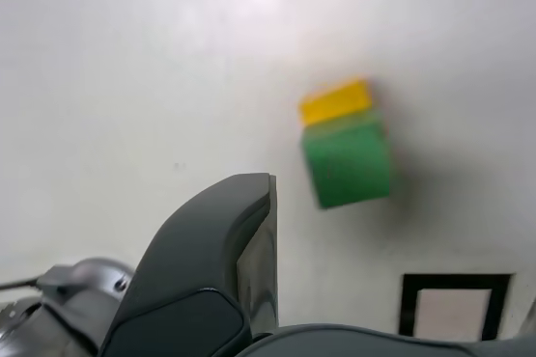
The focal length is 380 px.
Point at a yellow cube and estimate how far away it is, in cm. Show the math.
Position in the image: (350, 98)
Edges: (301, 111), (369, 92)
Size in pixels = sqrt((369 - 301)^2 + (111 - 92)^2) = 71 px
Real size ≈ 5.1 cm
Distance from the camera = focal length * real size / size in pixels = 380 * 5.1 / 71 = 27.3 cm
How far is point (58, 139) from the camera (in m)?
0.342
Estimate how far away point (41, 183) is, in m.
0.368
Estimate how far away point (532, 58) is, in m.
0.251
